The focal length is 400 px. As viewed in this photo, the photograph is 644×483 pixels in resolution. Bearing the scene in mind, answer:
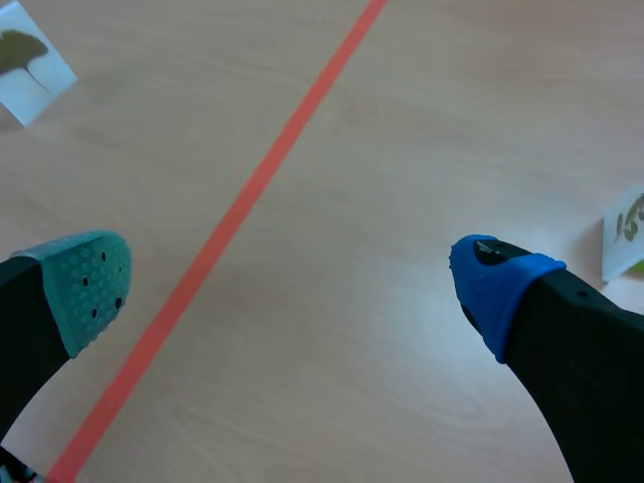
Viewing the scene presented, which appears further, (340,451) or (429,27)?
(429,27)

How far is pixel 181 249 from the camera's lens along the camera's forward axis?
36.3 centimetres

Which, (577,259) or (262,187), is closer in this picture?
(577,259)

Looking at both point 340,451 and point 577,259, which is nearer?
point 340,451

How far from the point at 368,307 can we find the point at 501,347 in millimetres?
230

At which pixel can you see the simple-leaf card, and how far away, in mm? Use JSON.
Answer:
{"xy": [31, 64], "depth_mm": 437}

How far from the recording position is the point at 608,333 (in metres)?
0.064

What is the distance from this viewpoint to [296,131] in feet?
1.373

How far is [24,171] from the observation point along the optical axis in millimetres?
429

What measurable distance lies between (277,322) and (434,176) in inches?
7.83

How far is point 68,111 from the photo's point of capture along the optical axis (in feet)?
1.538

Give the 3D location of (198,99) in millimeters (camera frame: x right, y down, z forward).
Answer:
(-151, -164, 456)

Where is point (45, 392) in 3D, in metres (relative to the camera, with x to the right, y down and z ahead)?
(-0.226, 0.123, 0.311)

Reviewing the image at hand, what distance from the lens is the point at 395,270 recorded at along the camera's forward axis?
33.5cm

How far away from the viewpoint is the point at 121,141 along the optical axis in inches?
17.18

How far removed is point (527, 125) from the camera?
1.295 ft

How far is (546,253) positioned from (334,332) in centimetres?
19.1

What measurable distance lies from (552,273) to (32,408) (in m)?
0.381
